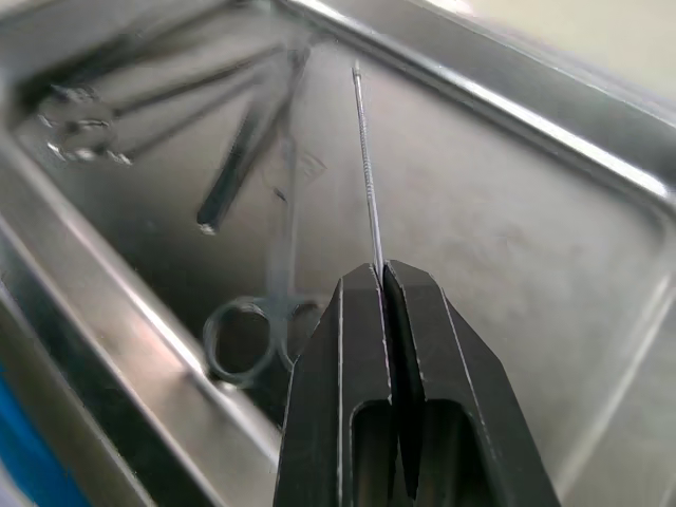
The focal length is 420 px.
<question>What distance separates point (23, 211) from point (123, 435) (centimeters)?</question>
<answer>approx. 9.4 cm</answer>
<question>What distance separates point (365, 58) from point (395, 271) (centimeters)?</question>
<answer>approx. 15.4 cm</answer>
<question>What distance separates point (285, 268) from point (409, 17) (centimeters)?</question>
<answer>approx. 14.0 cm</answer>
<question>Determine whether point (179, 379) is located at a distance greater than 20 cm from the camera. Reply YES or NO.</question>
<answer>NO</answer>
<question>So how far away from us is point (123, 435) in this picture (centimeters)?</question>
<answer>approx. 10.4 cm</answer>
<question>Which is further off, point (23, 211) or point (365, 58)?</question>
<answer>point (365, 58)</answer>
